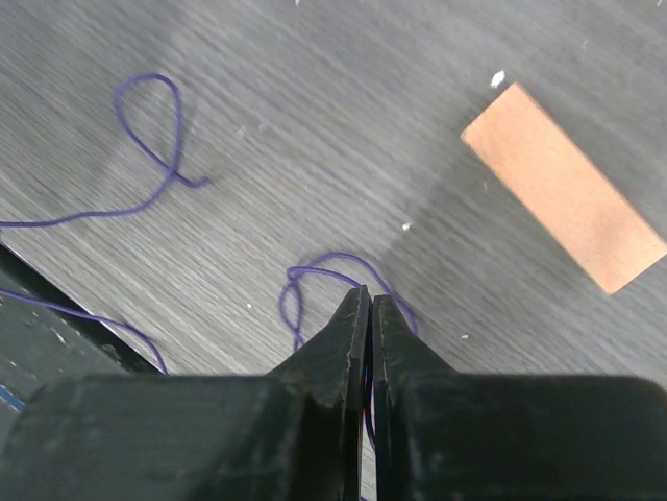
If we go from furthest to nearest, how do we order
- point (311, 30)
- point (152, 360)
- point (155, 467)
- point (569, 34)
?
point (152, 360) → point (311, 30) → point (569, 34) → point (155, 467)

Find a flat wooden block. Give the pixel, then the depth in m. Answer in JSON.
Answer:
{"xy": [565, 201], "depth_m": 0.142}

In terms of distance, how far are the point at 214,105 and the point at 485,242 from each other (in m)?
0.12

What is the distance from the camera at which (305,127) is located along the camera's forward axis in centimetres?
17.9

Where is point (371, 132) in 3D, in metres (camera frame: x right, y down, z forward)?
(0.015, -0.045, 0.171)

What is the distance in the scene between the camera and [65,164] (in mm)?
217

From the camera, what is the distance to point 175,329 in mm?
216

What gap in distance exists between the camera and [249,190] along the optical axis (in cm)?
19.1

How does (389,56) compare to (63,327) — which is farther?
(63,327)

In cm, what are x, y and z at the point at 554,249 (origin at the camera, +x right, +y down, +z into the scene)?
(8.2, 0.0, 15.8)

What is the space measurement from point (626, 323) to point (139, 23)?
0.23 metres

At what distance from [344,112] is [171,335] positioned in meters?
0.13

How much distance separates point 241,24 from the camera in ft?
0.59

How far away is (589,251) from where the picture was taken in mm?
142

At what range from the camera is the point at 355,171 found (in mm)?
176

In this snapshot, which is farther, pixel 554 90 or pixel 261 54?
pixel 261 54

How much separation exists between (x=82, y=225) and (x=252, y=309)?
0.09m

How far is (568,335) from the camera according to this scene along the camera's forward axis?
163 millimetres
